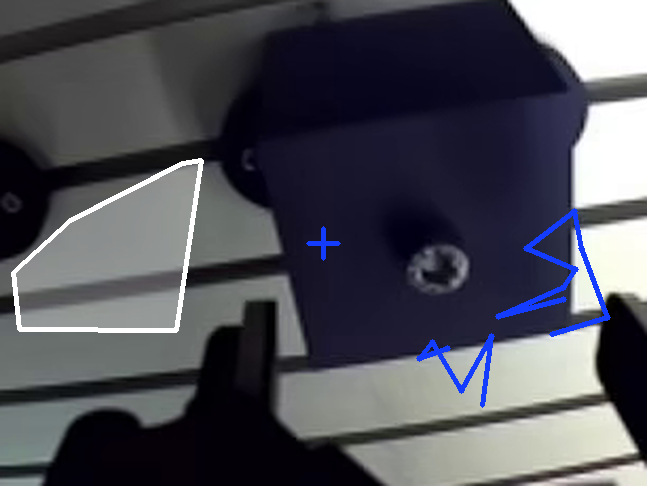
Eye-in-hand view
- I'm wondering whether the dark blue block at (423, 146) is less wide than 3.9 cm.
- No.
